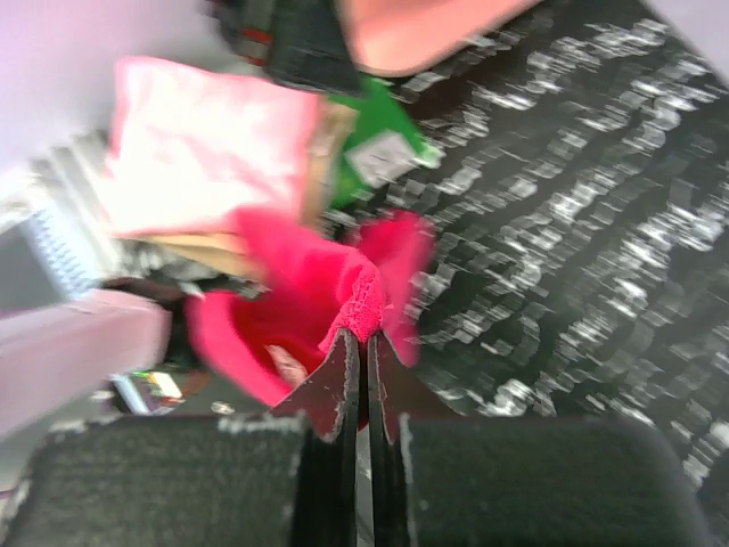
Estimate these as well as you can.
The distance between the lens and pixel (250, 139) is 49.9 centimeters.
Measured point to point, pixel (418, 152) and pixel (97, 335) are 41.1 centimeters apart.
In this image, the depth of pixel (623, 186) is roughly 57.3 centimeters.
